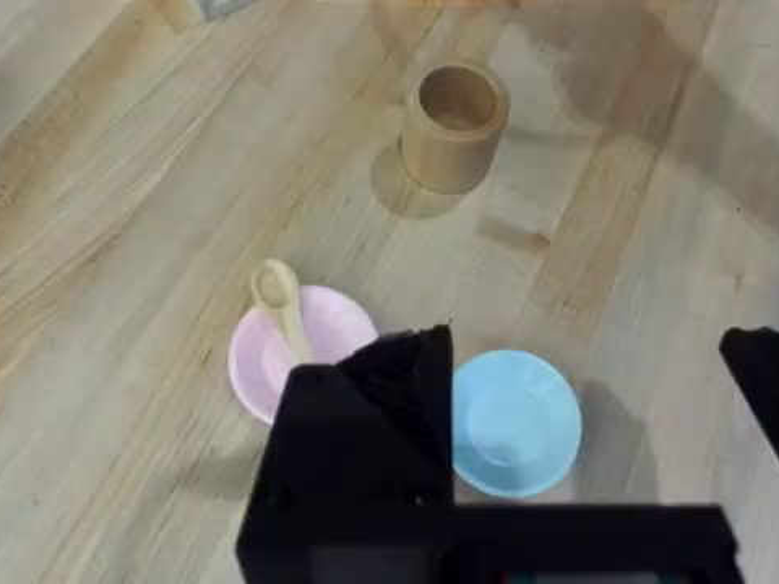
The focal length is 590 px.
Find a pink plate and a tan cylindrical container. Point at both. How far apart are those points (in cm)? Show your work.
Pink plate: at (338, 325), depth ≈ 32.9 cm
Tan cylindrical container: at (456, 104), depth ≈ 35.9 cm
Difference across the image ≈ 14.8 cm
Depth difference = 35.9 - 32.9 = 3.0 cm
Total distance = √(difference across the image² + depth difference²) = √(14.8² + 3.0²) = 15.1 cm
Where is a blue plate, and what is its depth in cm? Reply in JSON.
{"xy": [515, 404], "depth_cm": 32.9}
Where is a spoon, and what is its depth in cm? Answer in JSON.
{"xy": [273, 278], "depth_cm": 32.3}
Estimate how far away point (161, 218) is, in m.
0.345
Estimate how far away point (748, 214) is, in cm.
39.9
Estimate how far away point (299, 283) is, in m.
0.325
